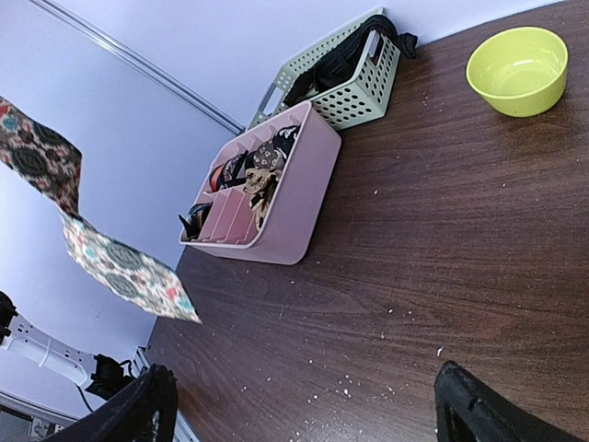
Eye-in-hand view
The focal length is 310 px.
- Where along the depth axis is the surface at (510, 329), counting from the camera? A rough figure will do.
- That's 0.19 m.
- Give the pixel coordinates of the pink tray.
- (294, 212)
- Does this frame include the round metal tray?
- Nope
